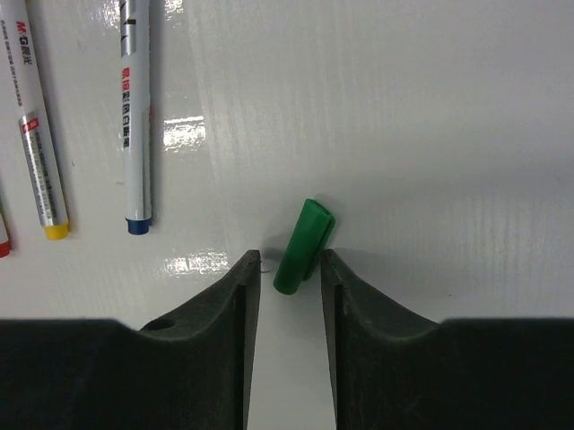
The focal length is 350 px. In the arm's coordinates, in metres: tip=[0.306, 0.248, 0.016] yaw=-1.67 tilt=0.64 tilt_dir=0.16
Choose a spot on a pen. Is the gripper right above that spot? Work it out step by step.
Pen: at (32, 118)
Spot straight below the gripper: (290, 257)
Gap right in the image ≈ -0.106 m
Gap up in the image ≈ 0.058 m
Image right, in the arm's axes = (cos(yaw), sin(yaw)) = (cos(-1.67), sin(-1.67)) = (-0.099, -0.995)
Image up, in the arm's axes = (-sin(yaw), cos(yaw)) = (0.995, -0.099)
Move = gap right · image right + gap up · image up = -0.106 · (-0.099, -0.995) + 0.058 · (0.995, -0.099) = (0.068, 0.100) m
Target = tip + move = (0.306, 0.248) + (0.068, 0.100) = (0.374, 0.348) m
Length of the move = √(0.068² + 0.100²) = 0.121 m
Lined up (within 0.02 m)? 0.121 ≥ 0.02, so no
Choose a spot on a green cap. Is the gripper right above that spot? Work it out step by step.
Green cap: at (316, 223)
Spot straight below the gripper: (290, 257)
Gap right in the image ≈ 0.011 m
Gap up in the image ≈ 0.016 m
Image right, in the arm's axes = (cos(yaw), sin(yaw)) = (cos(-1.67), sin(-1.67)) = (-0.099, -0.995)
Image up, in the arm's axes = (-sin(yaw), cos(yaw)) = (0.995, -0.099)
Move = gap right · image right + gap up · image up = 0.011 · (-0.099, -0.995) + 0.016 · (0.995, -0.099) = (0.015, -0.013) m
Target = tip + move = (0.306, 0.248) + (0.015, -0.013) = (0.321, 0.235) m
Length of the move = √(0.015² + (-0.013)²) = 0.01985 m
Lined up (within 0.02 m)? 0.01985 < 0.02, so yes
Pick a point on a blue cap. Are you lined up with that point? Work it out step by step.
Blue cap: at (136, 227)
Spot straight below the gripper: (290, 257)
Gap right in the image ≈ -0.065 m
Gap up in the image ≈ 0.012 m
Image right, in the arm's axes = (cos(yaw), sin(yaw)) = (cos(-1.67), sin(-1.67)) = (-0.099, -0.995)
Image up, in the arm's axes = (-sin(yaw), cos(yaw)) = (0.995, -0.099)
Move = gap right · image right + gap up · image up = -0.065 · (-0.099, -0.995) + 0.012 · (0.995, -0.099) = (0.018, 0.063) m
Target = tip + move = (0.306, 0.248) + (0.018, 0.063) = (0.324, 0.311) m
Length of the move = √(0.018² + 0.063²) = 0.066 m
Lined up (within 0.02 m)? 0.066 ≥ 0.02, so no
